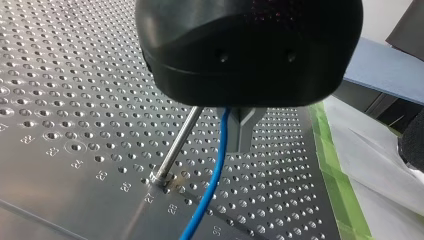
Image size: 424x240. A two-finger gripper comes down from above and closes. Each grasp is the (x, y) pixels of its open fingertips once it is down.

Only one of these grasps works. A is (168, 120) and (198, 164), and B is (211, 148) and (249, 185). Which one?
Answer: A

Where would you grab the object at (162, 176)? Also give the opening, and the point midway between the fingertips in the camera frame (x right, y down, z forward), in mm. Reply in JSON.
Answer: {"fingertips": [[171, 143], [189, 138]], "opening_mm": 21, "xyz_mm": [-27, 9, 234]}

